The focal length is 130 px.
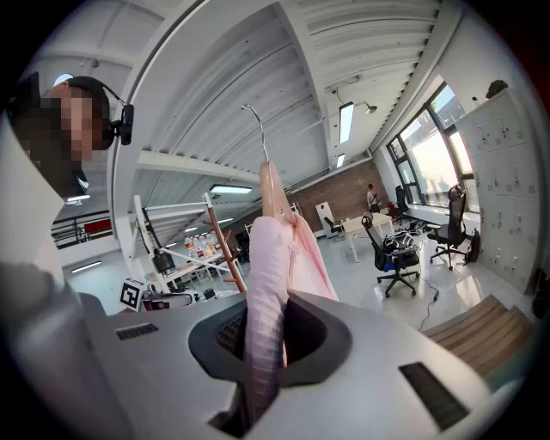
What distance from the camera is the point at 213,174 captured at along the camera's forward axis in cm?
208.4

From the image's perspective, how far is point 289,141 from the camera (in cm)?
234.3

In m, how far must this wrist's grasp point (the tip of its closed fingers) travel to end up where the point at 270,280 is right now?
0.025

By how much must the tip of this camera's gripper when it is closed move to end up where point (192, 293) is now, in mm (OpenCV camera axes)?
(-949, 748, 1137)

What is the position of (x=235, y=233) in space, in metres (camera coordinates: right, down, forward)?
(-1.709, 0.400, 5.403)

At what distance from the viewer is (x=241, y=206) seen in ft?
15.722

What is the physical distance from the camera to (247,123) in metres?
1.504

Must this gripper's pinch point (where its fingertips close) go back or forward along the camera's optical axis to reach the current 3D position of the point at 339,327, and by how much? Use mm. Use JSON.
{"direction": "back", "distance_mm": 54}

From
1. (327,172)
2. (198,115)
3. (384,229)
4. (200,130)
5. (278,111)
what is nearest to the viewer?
(198,115)

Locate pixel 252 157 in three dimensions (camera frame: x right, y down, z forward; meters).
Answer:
(-0.470, -1.369, 2.486)

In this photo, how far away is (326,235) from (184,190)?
520.9 centimetres

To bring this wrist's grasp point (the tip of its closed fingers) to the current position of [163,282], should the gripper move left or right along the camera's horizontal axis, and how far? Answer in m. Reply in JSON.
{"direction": "left", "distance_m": 0.663}

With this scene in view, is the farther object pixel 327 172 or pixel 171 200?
pixel 327 172

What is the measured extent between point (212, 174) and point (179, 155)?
0.657 metres

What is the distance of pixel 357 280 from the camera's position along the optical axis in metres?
2.009

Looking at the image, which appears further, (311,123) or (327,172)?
(327,172)

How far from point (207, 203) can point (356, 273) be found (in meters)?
2.733

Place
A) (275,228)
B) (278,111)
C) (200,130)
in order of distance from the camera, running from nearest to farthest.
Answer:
(275,228)
(200,130)
(278,111)

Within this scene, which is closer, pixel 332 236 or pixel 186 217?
pixel 186 217

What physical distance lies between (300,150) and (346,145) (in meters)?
1.755

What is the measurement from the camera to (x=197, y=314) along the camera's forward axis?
0.058 meters

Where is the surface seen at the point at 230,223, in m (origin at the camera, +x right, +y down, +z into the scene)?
(-1.869, -0.005, 5.314)

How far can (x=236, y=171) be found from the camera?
2.621 meters

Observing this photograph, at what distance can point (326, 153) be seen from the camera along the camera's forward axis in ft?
11.525

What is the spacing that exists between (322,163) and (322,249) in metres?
3.141

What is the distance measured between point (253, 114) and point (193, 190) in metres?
2.170

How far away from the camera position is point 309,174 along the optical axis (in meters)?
5.253
